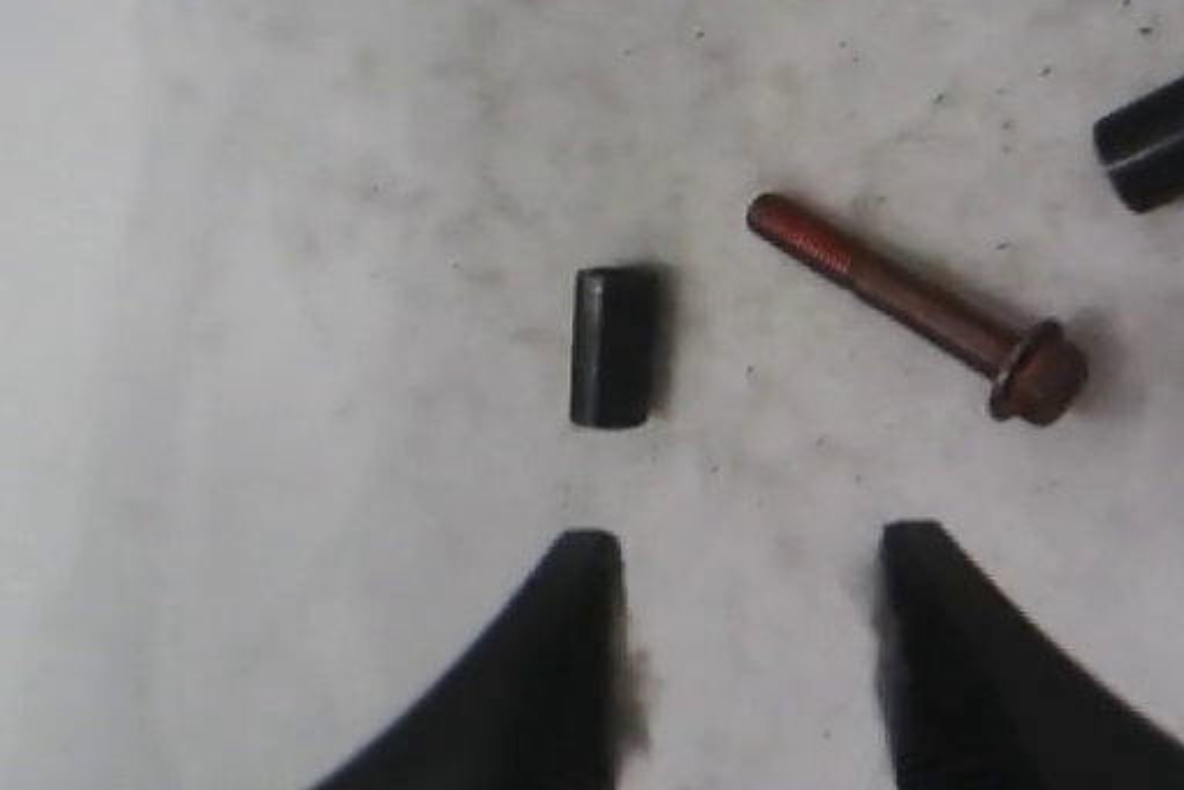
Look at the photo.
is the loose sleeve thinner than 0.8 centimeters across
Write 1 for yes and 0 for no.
0
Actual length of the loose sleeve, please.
3.6 centimeters
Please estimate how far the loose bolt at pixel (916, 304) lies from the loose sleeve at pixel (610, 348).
7.2 centimeters
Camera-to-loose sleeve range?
24.9 centimeters
